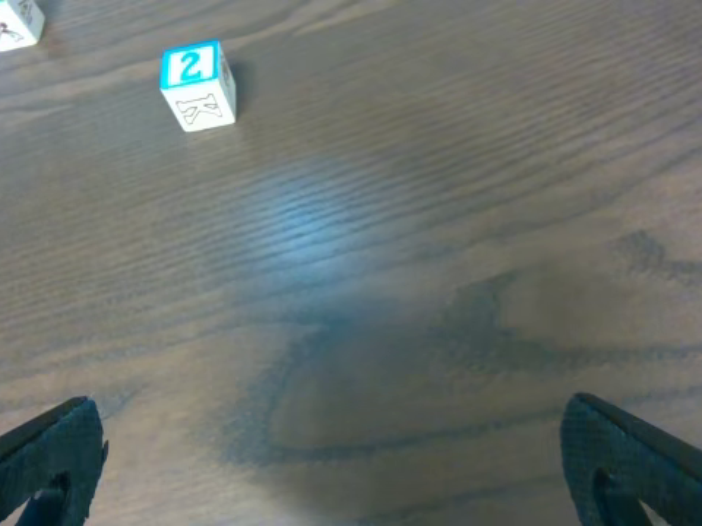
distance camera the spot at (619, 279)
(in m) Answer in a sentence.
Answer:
The distance from the camera to the spot at (619, 279) is 0.192 metres.
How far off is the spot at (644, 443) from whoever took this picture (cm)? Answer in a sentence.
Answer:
Seen from the camera, the spot at (644, 443) lies at a depth of 7.4 centimetres.
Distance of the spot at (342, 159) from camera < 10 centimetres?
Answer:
no
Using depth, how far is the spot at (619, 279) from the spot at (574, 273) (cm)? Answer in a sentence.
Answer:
The actual distance between the spot at (619, 279) and the spot at (574, 273) is close to 1.7 centimetres.
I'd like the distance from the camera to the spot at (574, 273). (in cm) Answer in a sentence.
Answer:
The camera is separated from the spot at (574, 273) by 19.5 centimetres.
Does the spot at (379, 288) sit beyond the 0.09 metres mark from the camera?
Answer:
yes
